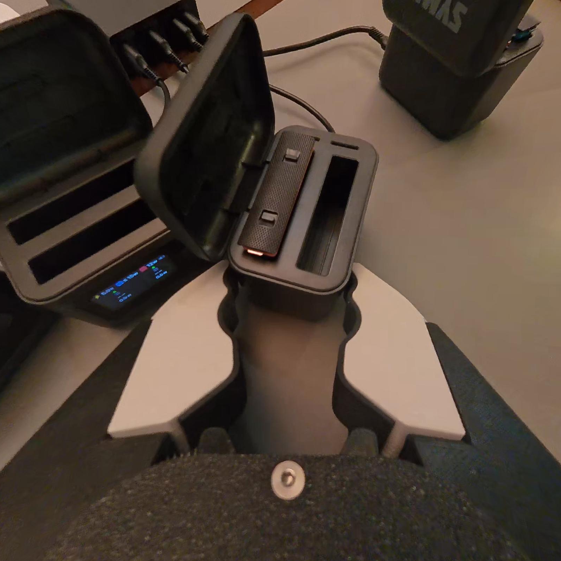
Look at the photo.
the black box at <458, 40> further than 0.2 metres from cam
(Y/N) N
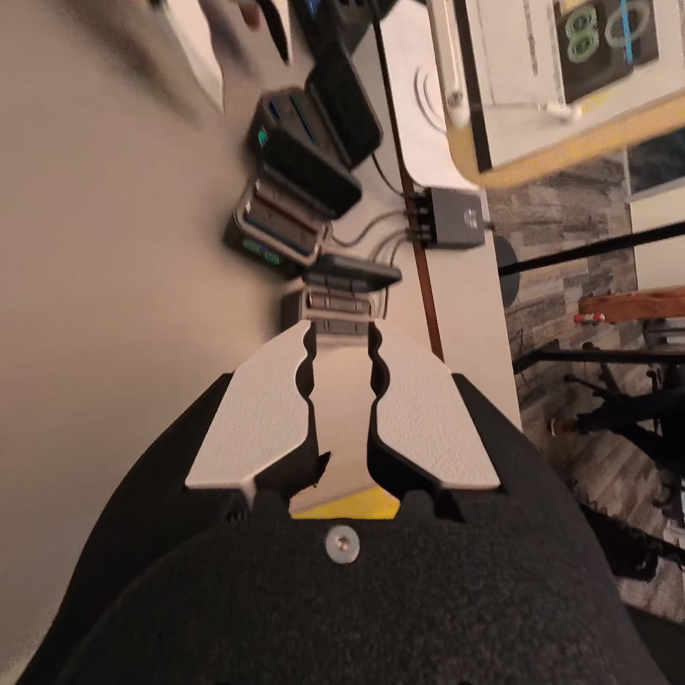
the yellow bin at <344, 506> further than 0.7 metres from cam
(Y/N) N
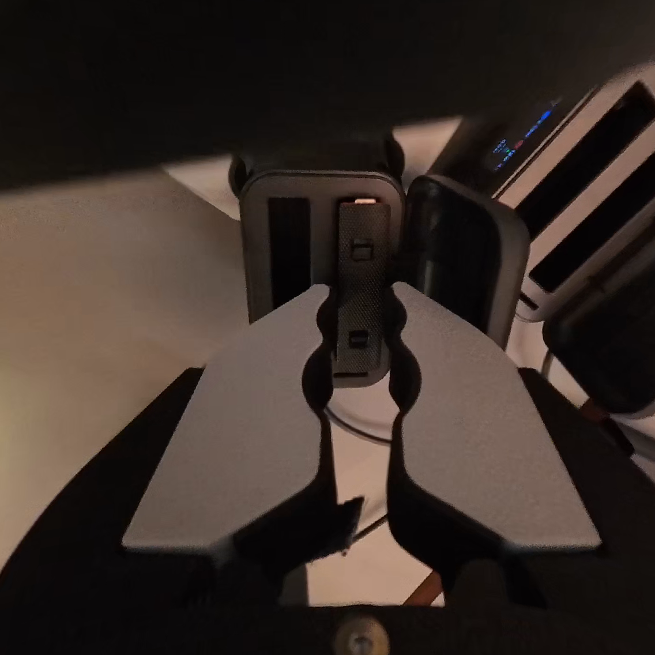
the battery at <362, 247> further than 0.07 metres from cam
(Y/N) Y
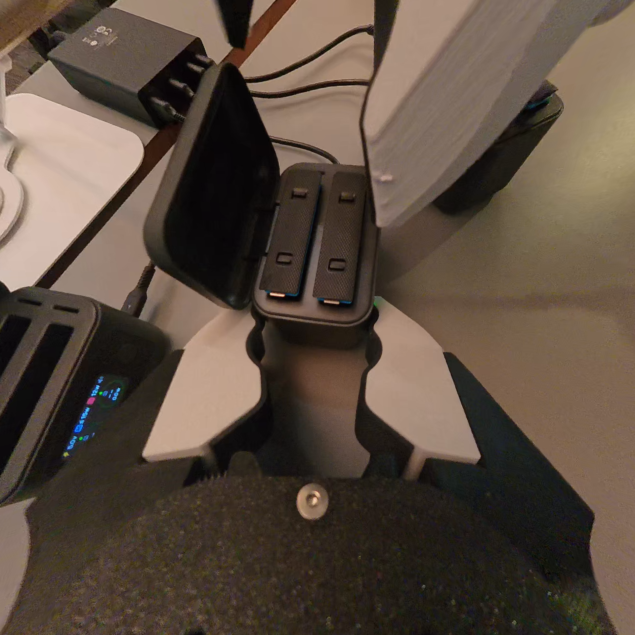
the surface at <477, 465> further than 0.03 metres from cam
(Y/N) Y
